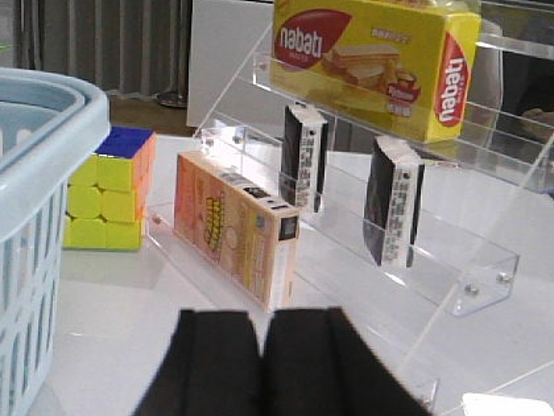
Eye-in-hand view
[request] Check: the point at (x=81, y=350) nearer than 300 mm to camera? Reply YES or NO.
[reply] NO
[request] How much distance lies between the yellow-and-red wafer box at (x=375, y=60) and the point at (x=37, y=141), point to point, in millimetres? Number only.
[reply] 291
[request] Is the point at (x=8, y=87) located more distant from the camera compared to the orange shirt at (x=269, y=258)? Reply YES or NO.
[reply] No orange shirt in this image
